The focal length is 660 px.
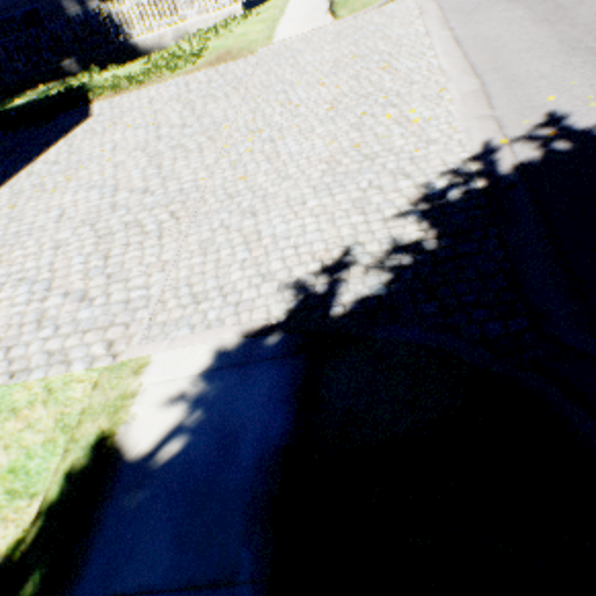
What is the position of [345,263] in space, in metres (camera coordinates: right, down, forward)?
(0.40, -0.31, 5.67)

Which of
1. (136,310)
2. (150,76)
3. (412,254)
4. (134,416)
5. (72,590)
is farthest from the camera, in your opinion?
(150,76)

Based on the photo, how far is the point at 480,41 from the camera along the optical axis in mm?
9674

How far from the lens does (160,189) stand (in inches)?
341

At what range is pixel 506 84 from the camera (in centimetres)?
798

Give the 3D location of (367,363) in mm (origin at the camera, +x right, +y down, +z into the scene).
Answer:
(464, 428, 4466)

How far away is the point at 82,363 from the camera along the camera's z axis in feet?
18.7

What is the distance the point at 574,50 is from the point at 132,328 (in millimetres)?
6510

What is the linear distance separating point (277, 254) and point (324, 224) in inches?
23.3

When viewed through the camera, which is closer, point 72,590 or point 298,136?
point 72,590

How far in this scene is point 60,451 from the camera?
482 cm

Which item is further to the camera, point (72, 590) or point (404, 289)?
point (404, 289)

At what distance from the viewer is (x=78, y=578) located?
371 cm

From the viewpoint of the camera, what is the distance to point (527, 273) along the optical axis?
4.89 m

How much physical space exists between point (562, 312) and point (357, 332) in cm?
137

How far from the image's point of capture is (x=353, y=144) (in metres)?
7.75

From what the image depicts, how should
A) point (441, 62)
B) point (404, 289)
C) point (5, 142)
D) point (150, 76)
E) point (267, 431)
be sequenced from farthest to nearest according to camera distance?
1. point (150, 76)
2. point (5, 142)
3. point (441, 62)
4. point (404, 289)
5. point (267, 431)

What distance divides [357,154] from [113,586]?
209 inches

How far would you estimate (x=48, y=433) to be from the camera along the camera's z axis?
5040 millimetres

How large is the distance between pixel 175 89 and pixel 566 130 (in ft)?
29.2

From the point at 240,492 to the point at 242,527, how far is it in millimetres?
242

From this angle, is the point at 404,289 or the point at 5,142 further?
the point at 5,142

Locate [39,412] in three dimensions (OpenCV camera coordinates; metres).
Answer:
(-2.09, 0.92, 5.29)
